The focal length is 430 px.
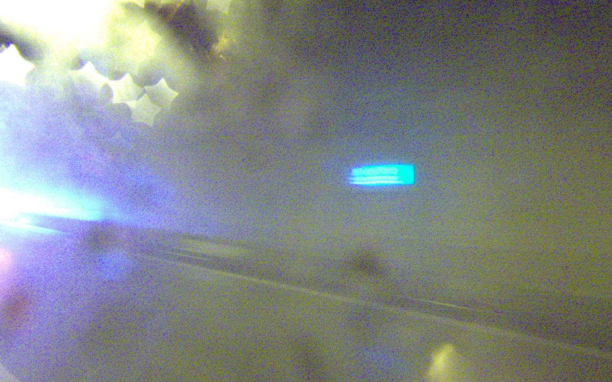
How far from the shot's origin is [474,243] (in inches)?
231

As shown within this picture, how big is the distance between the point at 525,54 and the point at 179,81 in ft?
24.3

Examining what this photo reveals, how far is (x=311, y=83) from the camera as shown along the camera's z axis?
768cm

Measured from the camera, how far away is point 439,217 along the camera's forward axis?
6255 millimetres

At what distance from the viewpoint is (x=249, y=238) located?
875cm

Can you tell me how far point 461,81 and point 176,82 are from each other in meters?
6.76

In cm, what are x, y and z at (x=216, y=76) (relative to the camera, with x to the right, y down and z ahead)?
(-194, -242, 921)

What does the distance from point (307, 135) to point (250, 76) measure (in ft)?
6.13

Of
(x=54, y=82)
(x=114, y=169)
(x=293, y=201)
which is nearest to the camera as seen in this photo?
(x=293, y=201)

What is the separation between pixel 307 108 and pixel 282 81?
0.73 m

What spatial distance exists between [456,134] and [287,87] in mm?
3291

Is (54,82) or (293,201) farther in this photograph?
(54,82)

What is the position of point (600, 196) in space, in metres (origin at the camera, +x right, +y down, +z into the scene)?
(3.38, 0.06, 5.08)

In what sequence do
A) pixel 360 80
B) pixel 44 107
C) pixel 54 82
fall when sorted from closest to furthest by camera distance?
1. pixel 360 80
2. pixel 54 82
3. pixel 44 107

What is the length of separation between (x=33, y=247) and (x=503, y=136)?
30.0 ft

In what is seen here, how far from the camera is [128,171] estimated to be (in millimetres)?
12318

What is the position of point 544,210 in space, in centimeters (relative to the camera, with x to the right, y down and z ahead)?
(293, 24, 543)

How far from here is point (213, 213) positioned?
377 inches

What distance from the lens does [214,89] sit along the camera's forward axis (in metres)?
9.33

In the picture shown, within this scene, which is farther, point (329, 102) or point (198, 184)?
point (198, 184)

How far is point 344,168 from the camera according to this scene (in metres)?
7.39

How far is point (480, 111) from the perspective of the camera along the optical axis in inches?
233

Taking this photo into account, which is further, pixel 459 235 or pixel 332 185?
pixel 332 185
